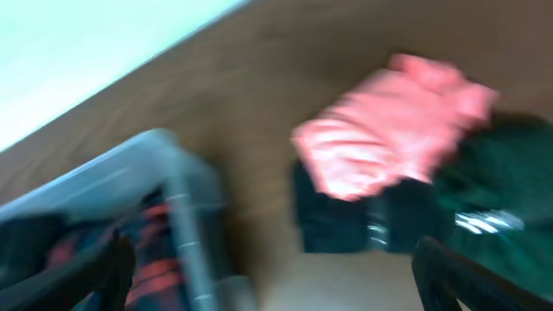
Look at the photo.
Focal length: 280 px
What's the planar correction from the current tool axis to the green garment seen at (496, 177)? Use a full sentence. The alignment correction needed for the green garment seen at (496, 177) in gripper coordinates is 0.214 m right and 0.061 m down.
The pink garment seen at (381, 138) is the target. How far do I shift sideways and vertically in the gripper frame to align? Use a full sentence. In the gripper frame, pointing the fingers straight at the pink garment seen at (381, 138) calls for a shift of 0.126 m right and 0.050 m down.
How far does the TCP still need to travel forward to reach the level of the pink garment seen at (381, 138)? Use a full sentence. The approach-axis offset between the TCP and the pink garment seen at (381, 138) is 0.239 m.
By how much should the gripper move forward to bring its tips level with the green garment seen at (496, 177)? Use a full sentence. The approach-axis offset between the TCP and the green garment seen at (496, 177) is 0.165 m.
